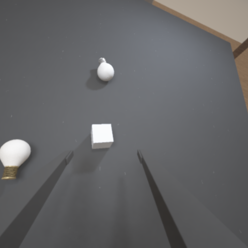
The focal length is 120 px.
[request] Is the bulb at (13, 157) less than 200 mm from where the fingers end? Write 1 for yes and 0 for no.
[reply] 1
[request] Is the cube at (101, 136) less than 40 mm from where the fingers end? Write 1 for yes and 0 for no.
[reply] 0
